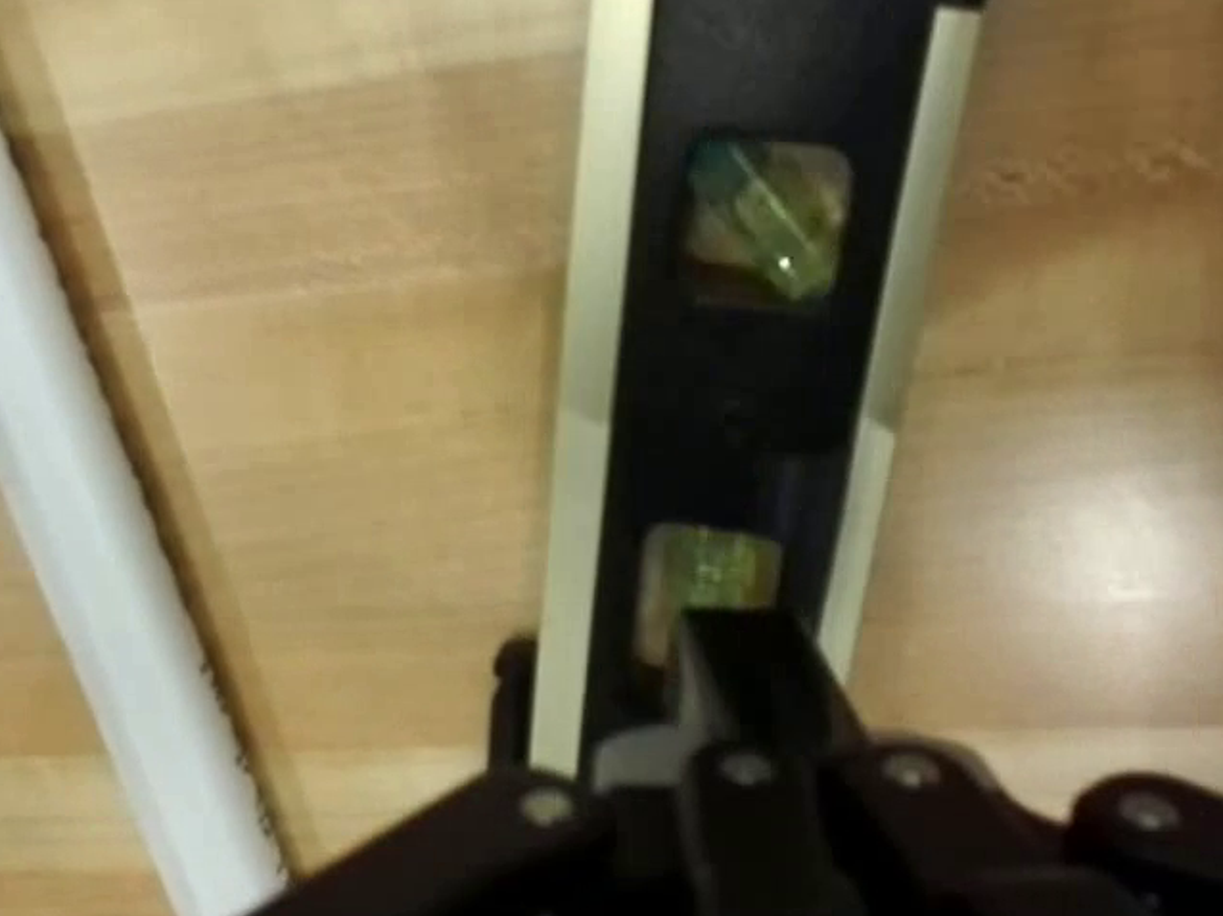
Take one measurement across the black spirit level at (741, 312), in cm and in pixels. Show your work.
Real size ≈ 4.0 cm
Opposite edges: (565, 294), (918, 332)
Size in pixels = √((918 − 565)² + (332 − 294)²) = 355 px
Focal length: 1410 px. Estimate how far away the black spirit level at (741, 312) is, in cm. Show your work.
Depth = focal length × real size ÷ size in pixels = 1410 × 4.0 ÷ 355 = 15.9 cm
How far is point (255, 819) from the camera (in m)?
0.24
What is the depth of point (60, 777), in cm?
26.4
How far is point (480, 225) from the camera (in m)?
0.19
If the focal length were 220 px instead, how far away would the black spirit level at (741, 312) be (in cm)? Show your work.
Depth = focal length × real size ÷ size in pixels = 220 × 4.0 ÷ 355 = 2.5 cm
